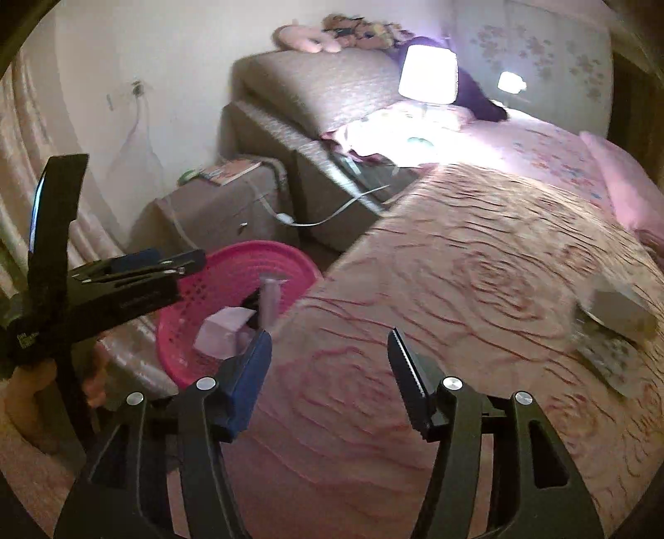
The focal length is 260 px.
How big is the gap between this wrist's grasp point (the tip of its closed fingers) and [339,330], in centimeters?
2.9

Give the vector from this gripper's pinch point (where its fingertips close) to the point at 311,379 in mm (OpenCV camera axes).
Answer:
(-11, 25, 9)

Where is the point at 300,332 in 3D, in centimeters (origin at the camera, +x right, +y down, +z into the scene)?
(-1.9, 3.8, 15.9)

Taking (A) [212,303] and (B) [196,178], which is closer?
(A) [212,303]

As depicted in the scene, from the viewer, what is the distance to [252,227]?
89.6cm

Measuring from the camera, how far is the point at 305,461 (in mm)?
106

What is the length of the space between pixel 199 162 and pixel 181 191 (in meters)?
0.181

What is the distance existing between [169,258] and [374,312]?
15.0 centimetres

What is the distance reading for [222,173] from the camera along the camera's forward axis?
868 millimetres

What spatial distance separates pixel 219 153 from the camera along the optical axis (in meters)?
0.981

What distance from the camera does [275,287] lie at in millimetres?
324

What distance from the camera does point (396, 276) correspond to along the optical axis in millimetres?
181

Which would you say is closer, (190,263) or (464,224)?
(190,263)

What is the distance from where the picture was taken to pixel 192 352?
29.2cm

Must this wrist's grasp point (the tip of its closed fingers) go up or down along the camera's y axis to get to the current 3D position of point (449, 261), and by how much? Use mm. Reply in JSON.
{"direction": "up", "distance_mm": 46}

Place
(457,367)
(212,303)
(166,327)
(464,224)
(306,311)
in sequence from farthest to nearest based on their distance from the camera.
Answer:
1. (212,303)
2. (166,327)
3. (464,224)
4. (306,311)
5. (457,367)

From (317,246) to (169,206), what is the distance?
0.642 meters

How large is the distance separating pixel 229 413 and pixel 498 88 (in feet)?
12.037

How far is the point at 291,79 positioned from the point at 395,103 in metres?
0.543

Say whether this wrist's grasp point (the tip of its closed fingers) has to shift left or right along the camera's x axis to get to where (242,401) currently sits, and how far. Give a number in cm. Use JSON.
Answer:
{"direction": "left", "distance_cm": 3.0}

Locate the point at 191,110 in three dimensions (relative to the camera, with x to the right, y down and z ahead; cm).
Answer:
(-57.0, -67.4, 78.5)

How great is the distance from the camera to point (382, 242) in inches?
8.10

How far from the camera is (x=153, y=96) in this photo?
628 millimetres

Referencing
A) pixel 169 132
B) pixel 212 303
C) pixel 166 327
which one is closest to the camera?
pixel 166 327

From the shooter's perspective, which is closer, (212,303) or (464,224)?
(464,224)

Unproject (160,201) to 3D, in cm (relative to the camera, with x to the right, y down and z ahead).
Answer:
(-65.3, -27.7, 80.4)

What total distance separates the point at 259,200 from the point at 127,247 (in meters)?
0.581
